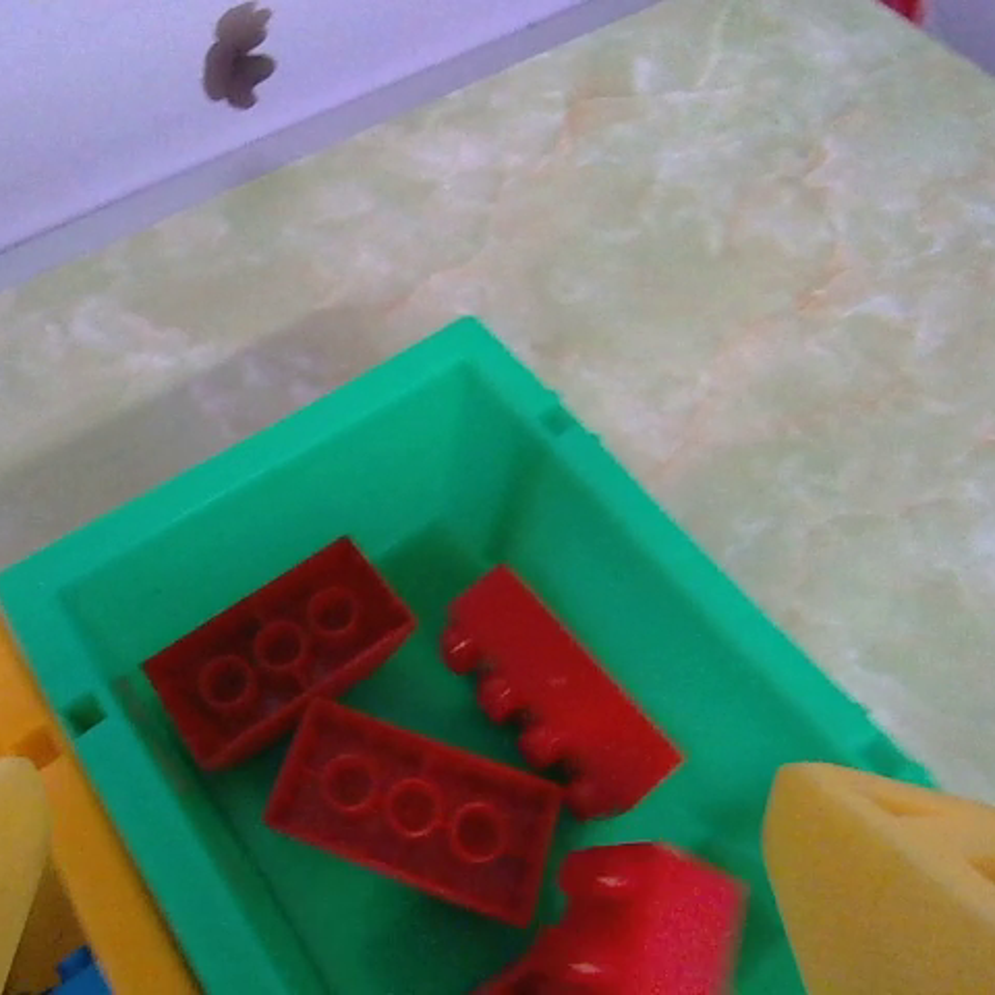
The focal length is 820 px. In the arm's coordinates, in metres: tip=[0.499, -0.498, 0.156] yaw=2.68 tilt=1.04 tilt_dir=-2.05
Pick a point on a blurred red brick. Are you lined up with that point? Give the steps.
Blurred red brick: pixel (637, 921)
Going straight down, the gripper lands at: (389, 859)
Offset right in the image ≈ 0.046 m
Offset up in the image ≈ -0.013 m
Image right, in the arm's axes = (cos(yaw), sin(yaw)) = (cos(2.68), sin(2.68)) = (-0.895, 0.445)
Image up, in the arm's axes = (-sin(yaw), cos(yaw)) = (-0.445, -0.895)
Move = offset right × image right + offset up × image up = 0.046 × (-0.895, 0.445) + (-0.013) × (-0.445, -0.895) = (-0.035, 0.032) m
New position = tip + move = (0.499, -0.498) + (-0.035, 0.032) = (0.464, -0.466) m
Length of the move = √((-0.035)² + 0.032²) = 0.047 m
Lined up (within 0.02 m)? 0.047 ≥ 0.02, so no
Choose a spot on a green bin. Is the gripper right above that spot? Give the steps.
Green bin: pixel (602, 521)
Going straight down, the gripper lands at: (389, 859)
Offset right in the image ≈ 0.043 m
Offset up in the image ≈ 0.062 m
Image right, in the arm's axes = (cos(yaw), sin(yaw)) = (cos(2.68), sin(2.68)) = (-0.895, 0.445)
Image up, in the arm's axes = (-sin(yaw), cos(yaw)) = (-0.445, -0.895)
Move = offset right × image right + offset up × image up = 0.043 × (-0.895, 0.445) + 0.062 × (-0.445, -0.895) = (-0.066, -0.036) m
New position = tip + move = (0.499, -0.498) + (-0.066, -0.036) = (0.433, -0.534) m
Length of the move = √((-0.066)² + (-0.036)²) = 0.075 m
Lined up (within 0.02 m)? 0.075 ≥ 0.02, so no
